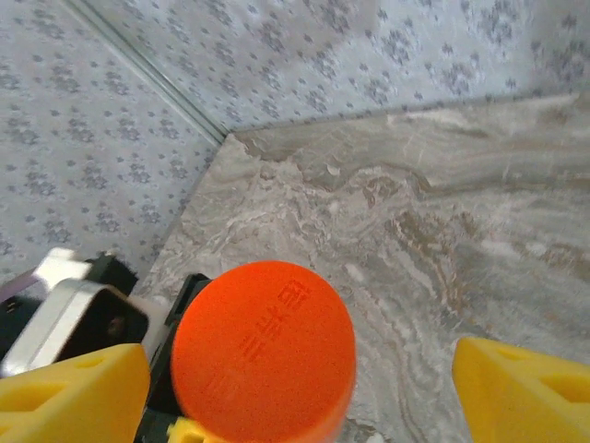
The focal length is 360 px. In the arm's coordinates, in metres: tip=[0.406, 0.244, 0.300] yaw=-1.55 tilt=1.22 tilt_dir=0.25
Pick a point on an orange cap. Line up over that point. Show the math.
Orange cap: pixel (265, 366)
Where the gripper would land: (300, 358)
Error right in the picture ≈ -0.007 m
Error up in the picture ≈ -0.003 m
Picture right, in the arm's axes = (cos(yaw), sin(yaw)) = (cos(-1.55), sin(-1.55)) = (0.021, -1.000)
Picture up, in the arm's axes = (-sin(yaw), cos(yaw)) = (1.000, 0.021)
Move = error right · picture right + error up · picture up = -0.007 · (0.021, -1.000) + (-0.003) · (1.000, 0.021) = (-0.003, 0.007) m
Goal = tip + move = (0.406, 0.244) + (-0.003, 0.007) = (0.403, 0.251) m
Length of the move = √((-0.003)² + 0.007²) = 0.008 m
Lined up before moving (within 0.02 m)? 0.008 < 0.02, so yes
